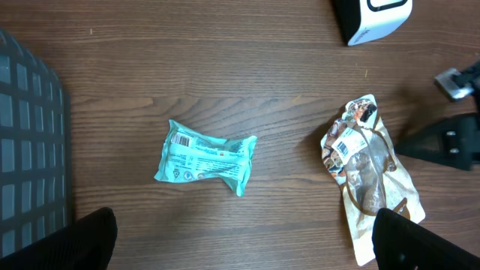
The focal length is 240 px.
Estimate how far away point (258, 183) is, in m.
0.37
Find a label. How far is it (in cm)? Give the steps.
Position in the image: (350, 142)
Opposite edges: (338, 153), (360, 133)
Size in pixels = sqrt((360 - 338)^2 + (153 - 133)^2) = 30 px
Actual size: about 4.6 cm
Distance = focal length * actual size / size in pixels = 240 * 4.6 / 30 = 36.8 cm
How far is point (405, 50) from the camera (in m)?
0.42
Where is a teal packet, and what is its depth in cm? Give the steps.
Position in the image: (200, 157)
Opposite edges: (163, 149), (251, 167)
Size in pixels = sqrt((251 - 163)^2 + (167 - 149)^2) = 90 px
Actual size: about 12.3 cm
Distance = focal length * actual size / size in pixels = 240 * 12.3 / 90 = 32.8 cm
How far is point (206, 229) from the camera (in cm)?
35.0
